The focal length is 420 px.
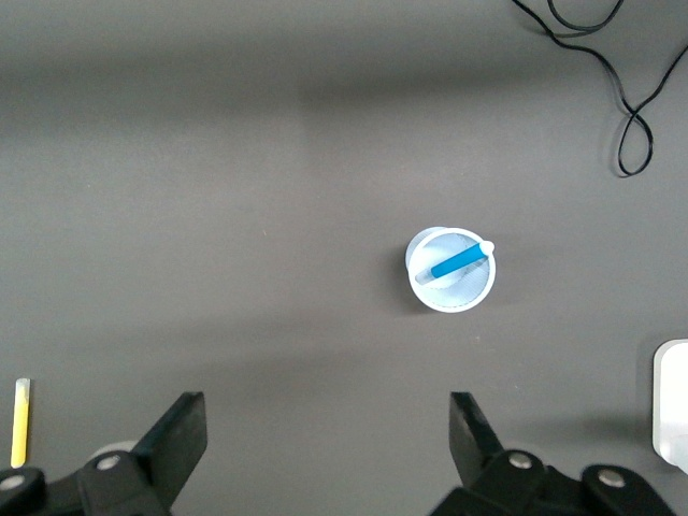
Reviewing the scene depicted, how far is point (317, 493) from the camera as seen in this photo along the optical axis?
0.58 m

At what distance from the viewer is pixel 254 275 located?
546 millimetres

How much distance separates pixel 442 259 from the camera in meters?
0.52

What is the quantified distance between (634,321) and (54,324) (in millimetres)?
775

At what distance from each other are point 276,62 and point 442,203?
269mm

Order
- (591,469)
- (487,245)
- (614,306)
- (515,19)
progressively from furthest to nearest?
(614,306)
(515,19)
(487,245)
(591,469)

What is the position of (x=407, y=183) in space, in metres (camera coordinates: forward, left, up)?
(0.522, -0.076, 0.096)

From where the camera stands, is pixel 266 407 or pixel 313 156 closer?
pixel 313 156

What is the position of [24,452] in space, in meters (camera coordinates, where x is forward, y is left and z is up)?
(0.588, 0.460, -0.274)

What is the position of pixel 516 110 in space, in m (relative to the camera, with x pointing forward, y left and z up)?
(0.504, -0.207, 0.182)

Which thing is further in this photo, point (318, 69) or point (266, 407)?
point (266, 407)

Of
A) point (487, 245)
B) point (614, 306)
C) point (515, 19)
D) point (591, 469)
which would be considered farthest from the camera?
point (614, 306)

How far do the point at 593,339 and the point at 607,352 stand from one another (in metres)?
0.03

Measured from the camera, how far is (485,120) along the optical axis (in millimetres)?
508

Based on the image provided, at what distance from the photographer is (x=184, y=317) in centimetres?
55.7

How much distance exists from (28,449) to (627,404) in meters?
0.83

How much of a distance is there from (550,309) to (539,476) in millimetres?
488

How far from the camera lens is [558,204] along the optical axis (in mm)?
517

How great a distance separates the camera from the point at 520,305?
53.5cm

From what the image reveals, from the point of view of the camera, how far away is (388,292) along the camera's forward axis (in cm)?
54.1

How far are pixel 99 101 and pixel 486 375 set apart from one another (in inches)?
24.19

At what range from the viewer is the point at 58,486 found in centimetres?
10.3

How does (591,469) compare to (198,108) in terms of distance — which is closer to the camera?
(591,469)
